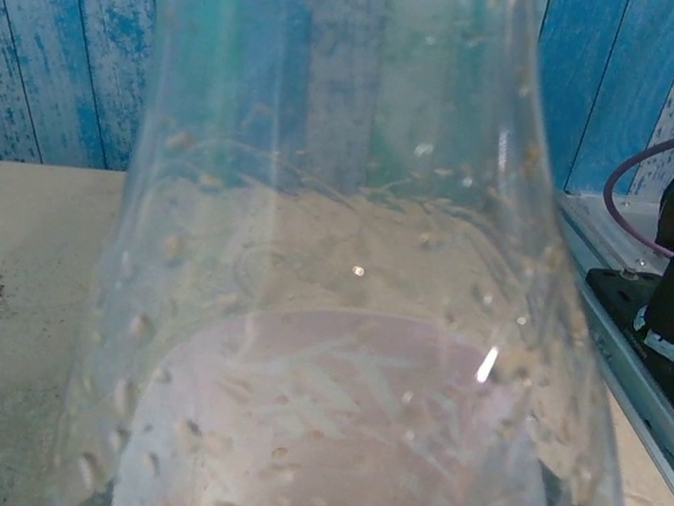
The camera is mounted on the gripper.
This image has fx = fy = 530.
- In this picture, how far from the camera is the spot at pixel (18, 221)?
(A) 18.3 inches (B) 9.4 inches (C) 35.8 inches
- A
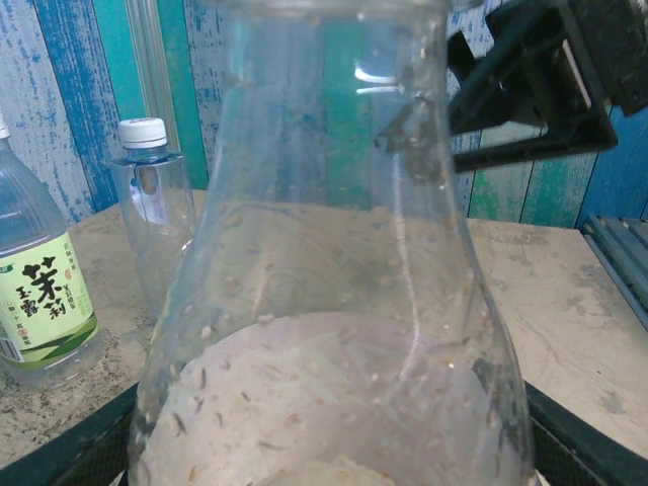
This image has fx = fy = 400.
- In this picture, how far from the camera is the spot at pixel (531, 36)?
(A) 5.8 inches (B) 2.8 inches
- A
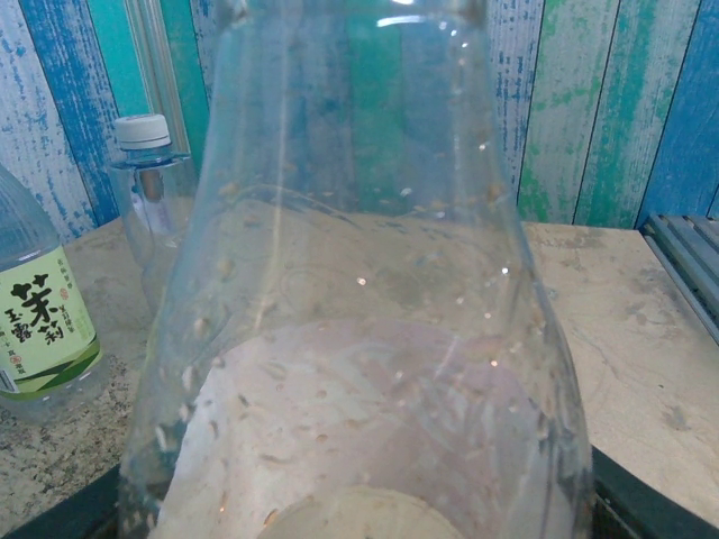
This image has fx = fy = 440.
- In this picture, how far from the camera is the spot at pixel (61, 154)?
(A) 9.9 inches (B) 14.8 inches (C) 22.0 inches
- C
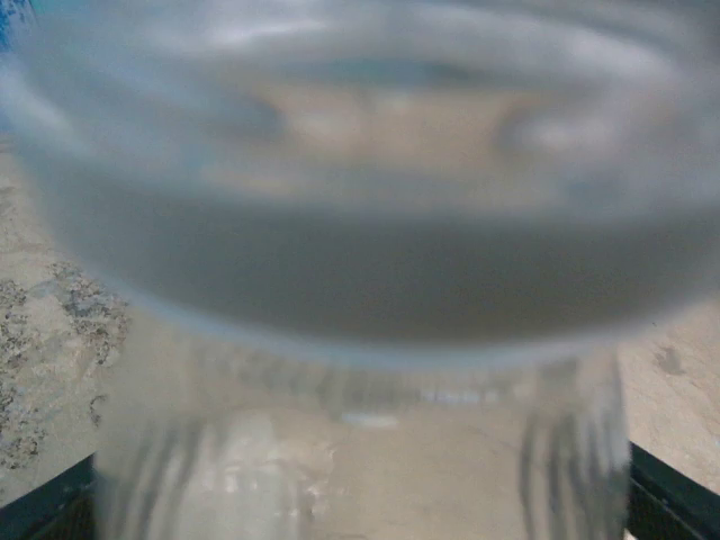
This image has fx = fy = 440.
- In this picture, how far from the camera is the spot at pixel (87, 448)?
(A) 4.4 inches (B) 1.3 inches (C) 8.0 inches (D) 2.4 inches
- C
